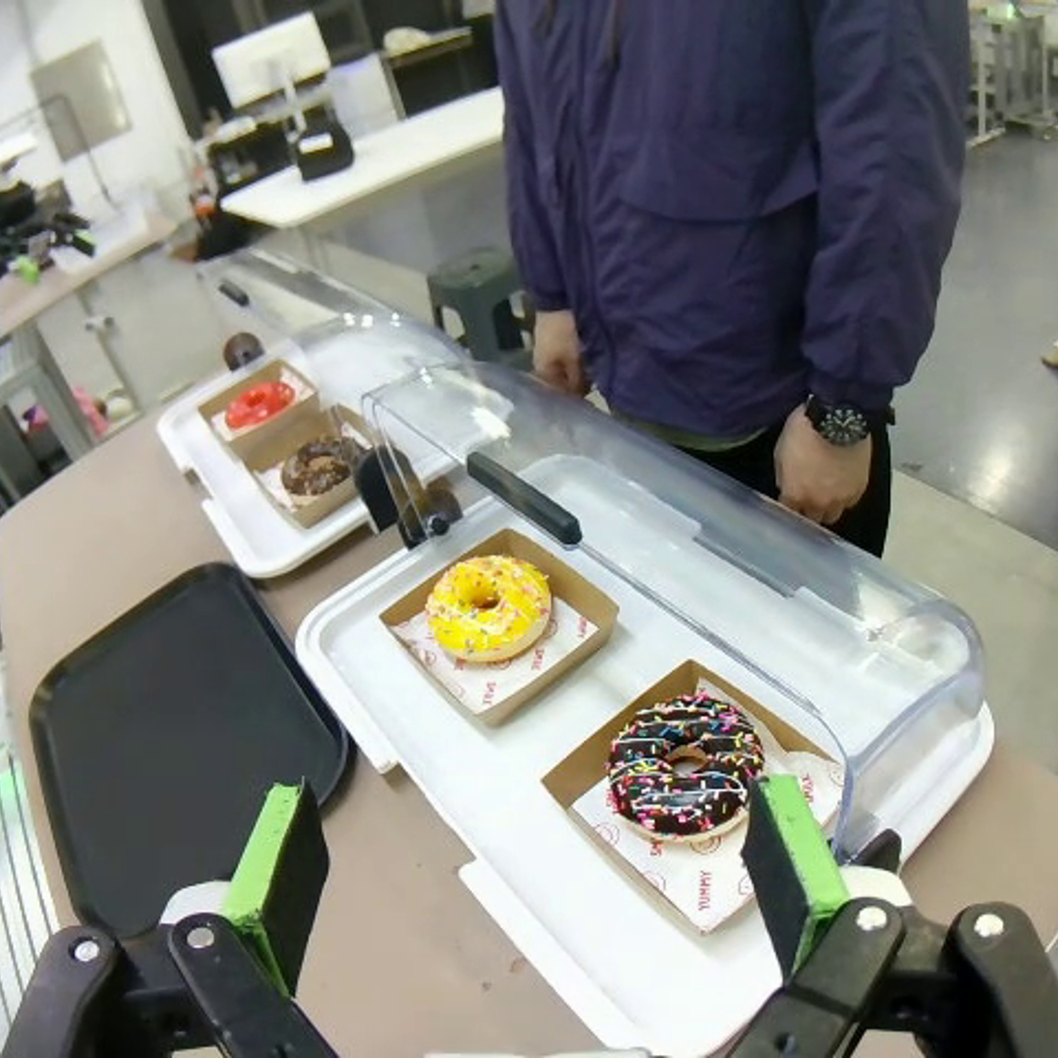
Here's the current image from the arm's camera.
Q: Order the black tray @ x=170, y=721 and the sprinkled donut @ x=699, y=728 by distance to the camera: which is closest?
A: sprinkled donut
Q: Looking at the sprinkled donut @ x=699, y=728, how wide is it? Measure in centimetres. Round it. Leave out the unit.
A: 9
Q: How far off is the shallow square brown cardboard holder @ x=567, y=583 from whoever took this picture? Measure in centimetres. Round it. Leave out the unit.
A: 61
